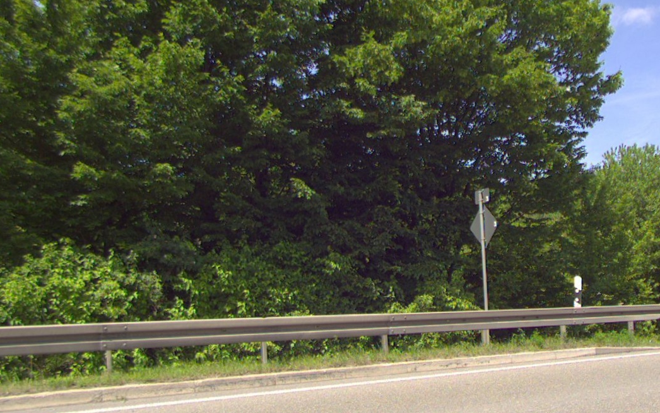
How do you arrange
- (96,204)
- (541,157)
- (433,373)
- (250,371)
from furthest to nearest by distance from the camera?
(541,157)
(96,204)
(433,373)
(250,371)

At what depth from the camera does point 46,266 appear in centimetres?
920

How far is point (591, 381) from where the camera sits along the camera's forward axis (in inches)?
299

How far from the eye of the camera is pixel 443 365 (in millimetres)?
8817

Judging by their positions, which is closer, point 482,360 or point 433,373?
point 433,373

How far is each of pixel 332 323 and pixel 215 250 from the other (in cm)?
488

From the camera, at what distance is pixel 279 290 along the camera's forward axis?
11016mm

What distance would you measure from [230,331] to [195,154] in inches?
161

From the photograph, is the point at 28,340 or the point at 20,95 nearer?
the point at 28,340

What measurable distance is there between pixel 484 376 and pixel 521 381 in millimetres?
570

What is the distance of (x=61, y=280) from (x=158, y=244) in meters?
1.86

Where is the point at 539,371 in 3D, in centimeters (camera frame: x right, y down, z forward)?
(294, 221, 839)

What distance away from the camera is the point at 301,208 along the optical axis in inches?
482

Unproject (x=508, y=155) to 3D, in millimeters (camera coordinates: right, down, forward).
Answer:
(3984, -1099, 13728)

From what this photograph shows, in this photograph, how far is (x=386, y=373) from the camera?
827 cm

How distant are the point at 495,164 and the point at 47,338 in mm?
9634

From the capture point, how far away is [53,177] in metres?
10.1

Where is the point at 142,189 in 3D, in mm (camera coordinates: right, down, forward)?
(-3109, -251, 10666)

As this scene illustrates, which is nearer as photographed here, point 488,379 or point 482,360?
point 488,379

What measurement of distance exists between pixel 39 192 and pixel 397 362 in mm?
5990

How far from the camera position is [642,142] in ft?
93.1

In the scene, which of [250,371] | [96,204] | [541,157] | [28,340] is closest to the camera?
[28,340]

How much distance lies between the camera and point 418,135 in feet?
46.0
